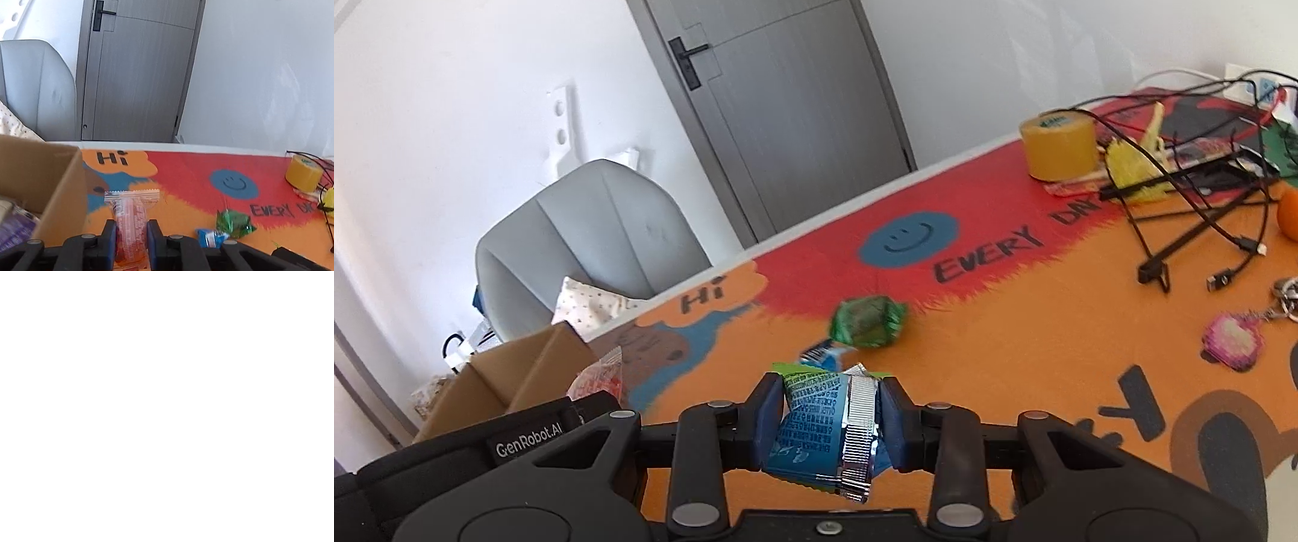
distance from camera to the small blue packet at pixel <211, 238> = 260 millimeters
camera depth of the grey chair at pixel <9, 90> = 700 millimeters
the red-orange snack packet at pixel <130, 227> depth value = 133 millimeters
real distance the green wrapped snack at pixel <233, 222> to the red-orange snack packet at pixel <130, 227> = 187 millimeters
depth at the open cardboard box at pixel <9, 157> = 218 millimeters
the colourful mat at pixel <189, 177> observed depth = 410 millimeters
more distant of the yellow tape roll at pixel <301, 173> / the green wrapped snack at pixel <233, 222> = the yellow tape roll
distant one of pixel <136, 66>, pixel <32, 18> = pixel <136, 66>
